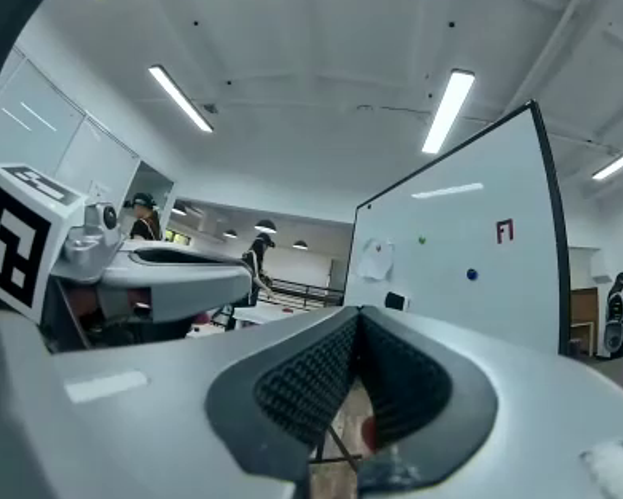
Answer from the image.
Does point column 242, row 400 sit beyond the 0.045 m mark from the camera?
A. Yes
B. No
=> A.
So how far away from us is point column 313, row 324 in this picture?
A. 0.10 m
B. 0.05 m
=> A.
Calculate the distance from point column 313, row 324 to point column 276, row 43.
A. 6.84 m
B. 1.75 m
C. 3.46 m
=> C.
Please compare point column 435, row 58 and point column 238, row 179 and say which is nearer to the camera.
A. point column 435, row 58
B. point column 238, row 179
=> A.
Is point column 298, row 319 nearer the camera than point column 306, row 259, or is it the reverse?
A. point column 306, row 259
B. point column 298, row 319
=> B.
